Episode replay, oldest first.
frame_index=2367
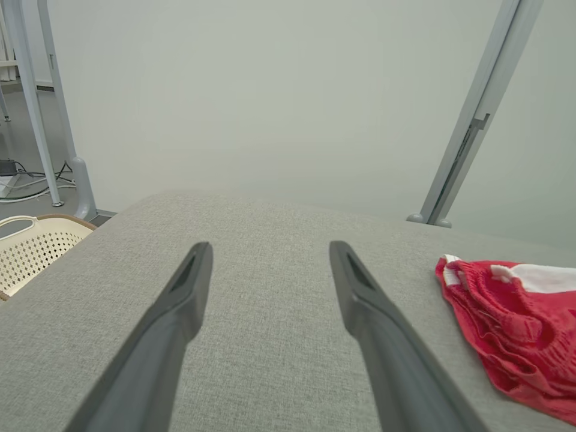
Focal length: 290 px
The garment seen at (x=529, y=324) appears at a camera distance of 19.9 cm.
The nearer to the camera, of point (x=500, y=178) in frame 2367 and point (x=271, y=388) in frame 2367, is point (x=271, y=388) in frame 2367.
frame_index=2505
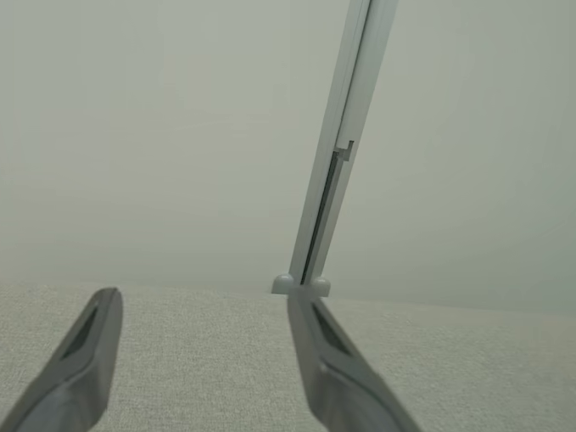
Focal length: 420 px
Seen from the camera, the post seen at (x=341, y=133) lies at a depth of 76.0 cm.
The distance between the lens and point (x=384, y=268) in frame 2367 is 32.4 cm.
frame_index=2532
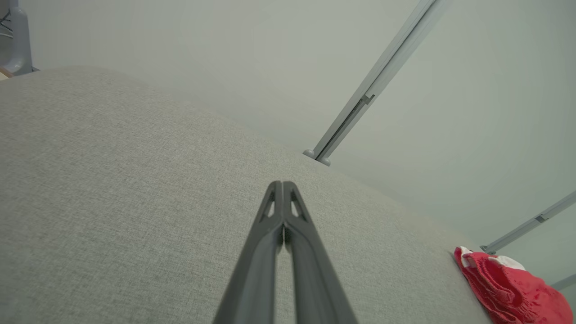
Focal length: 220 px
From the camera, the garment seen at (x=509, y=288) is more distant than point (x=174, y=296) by 17.6 cm.
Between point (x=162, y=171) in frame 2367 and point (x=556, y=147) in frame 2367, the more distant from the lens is point (x=162, y=171) in frame 2367.
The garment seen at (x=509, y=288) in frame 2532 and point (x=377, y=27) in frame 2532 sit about 64.2 cm from each other.
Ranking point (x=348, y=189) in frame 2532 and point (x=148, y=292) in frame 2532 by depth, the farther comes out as point (x=348, y=189) in frame 2532.
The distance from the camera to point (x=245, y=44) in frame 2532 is 62.0 cm.
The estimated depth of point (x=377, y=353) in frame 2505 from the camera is 38.9 cm.
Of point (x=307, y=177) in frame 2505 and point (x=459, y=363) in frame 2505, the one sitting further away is point (x=307, y=177) in frame 2505.
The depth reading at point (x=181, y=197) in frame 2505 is 72.8 cm.
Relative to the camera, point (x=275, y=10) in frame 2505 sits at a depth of 66.8 cm.
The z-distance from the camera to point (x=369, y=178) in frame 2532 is 87.7 cm.
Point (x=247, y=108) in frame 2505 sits 70.4 cm from the camera.
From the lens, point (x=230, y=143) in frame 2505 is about 71.7 cm away.
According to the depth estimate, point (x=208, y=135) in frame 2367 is 76.3 cm from the camera.
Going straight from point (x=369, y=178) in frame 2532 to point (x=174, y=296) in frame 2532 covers 82.5 cm.
